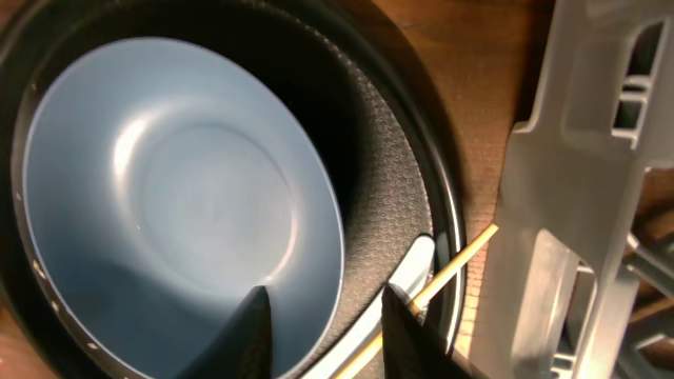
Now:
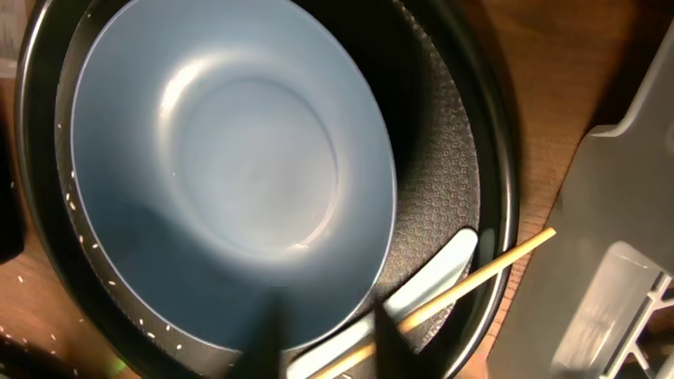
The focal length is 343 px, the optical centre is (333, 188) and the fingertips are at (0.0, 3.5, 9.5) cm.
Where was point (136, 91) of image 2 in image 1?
[87, 152]
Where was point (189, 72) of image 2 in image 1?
[136, 126]
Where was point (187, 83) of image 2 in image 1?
[137, 137]
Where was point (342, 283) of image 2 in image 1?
[312, 306]
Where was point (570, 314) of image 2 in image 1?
[519, 303]
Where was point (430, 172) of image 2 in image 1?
[379, 187]
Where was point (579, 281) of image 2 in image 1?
[522, 270]
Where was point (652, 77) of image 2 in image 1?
[545, 77]
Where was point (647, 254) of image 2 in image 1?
[561, 239]
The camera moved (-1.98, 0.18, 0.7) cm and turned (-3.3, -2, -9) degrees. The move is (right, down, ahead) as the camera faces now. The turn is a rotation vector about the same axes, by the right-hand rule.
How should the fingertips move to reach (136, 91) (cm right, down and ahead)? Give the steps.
Same point in image 1: (87, 152)
Lens distortion: small
Corrected for the turn = (87, 152) rotated by (3.3, 2, 9) degrees = (112, 96)
Shift in x = 112 - 136 = -24 px
Pixels from centre = 112 - 333 = -221 px
Depth = (focal length × move right - pixels from centre × move ahead) / shift = (343 × (-1.98) - (-221) × 0.7) / (-24) = (-679.14 - (-154.7)) / (-24) = -524.44 / (-24) = 21.9 cm
Right of the camera ≈ -12.8 cm
Down from the camera ≈ -6.2 cm
Offset = (right, down, depth) - fingertips = (-12.8, -6.2, 21.9) - (0.0, 3.5, 9.5) = (-12.8, -9.7, 12.4) cm
Between the fingers? no
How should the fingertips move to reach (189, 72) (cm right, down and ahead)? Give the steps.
Same point in image 1: (136, 126)
Lens distortion: small
Corrected for the turn = (136, 126) rotated by (3.3, 2, 9) degrees = (162, 78)
Shift in x = 162 - 189 = -27 px
Pixels from centre = 162 - 333 = -171 px
Depth = (focal length × move right - pixels from centre × move ahead) / shift = (343 × (-1.98) - (-171) × 0.7) / (-27) = (-679.14 - (-119.7)) / (-27) = -559.44 / (-27) = 20.7 cm
Right of the camera = (x - centre x) × depth / focal length = (189 - 333) × 20.7 / 343 = -8.7 cm
Down from the camera = (y - centre y) × depth / focal length = (72 - 188) × 20.7 / 343 = -7.0 cm
Offset = (right, down, depth) - fingertips = (-8.7, -7.0, 20.7) - (0.0, 3.5, 9.5) = (-8.7, -10.5, 11.2) cm
Between the fingers? no
